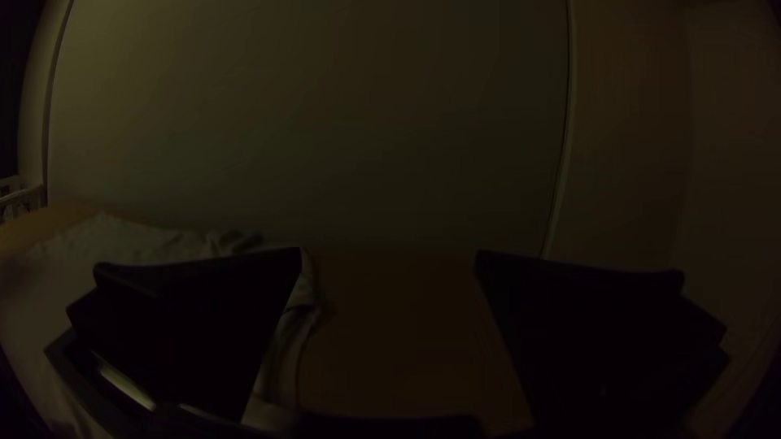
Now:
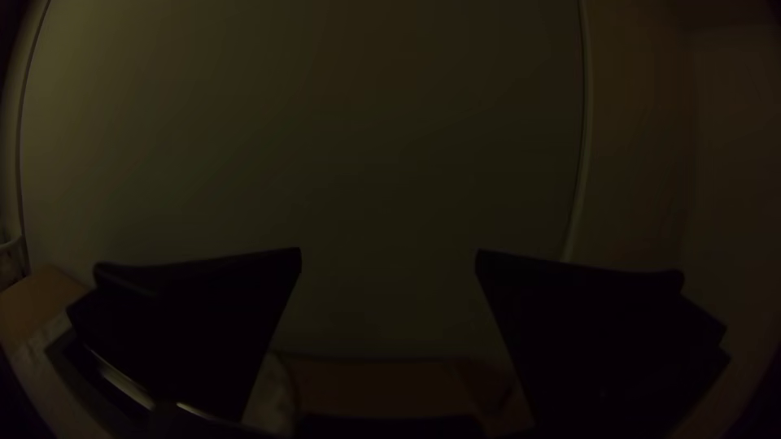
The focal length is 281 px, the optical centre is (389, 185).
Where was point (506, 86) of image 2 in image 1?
[498, 26]
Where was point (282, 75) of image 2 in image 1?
[324, 10]
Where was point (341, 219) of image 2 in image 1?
[367, 116]
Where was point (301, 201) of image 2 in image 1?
[335, 101]
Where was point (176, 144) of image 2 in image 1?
[230, 61]
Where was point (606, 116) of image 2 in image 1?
[589, 58]
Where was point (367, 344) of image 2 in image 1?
[384, 240]
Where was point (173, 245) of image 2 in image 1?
[215, 146]
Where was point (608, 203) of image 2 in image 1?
[597, 132]
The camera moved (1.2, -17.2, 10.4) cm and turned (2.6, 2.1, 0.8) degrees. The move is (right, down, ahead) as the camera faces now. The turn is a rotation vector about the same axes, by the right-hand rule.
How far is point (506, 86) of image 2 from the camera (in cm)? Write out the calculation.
In image 1: (498, 26)
Lens distortion: too large to triangulate
Depth ≈ 48.6 cm
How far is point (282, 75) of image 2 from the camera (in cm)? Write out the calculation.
In image 1: (324, 10)
Lens distortion: too large to triangulate
Depth ≈ 41.8 cm
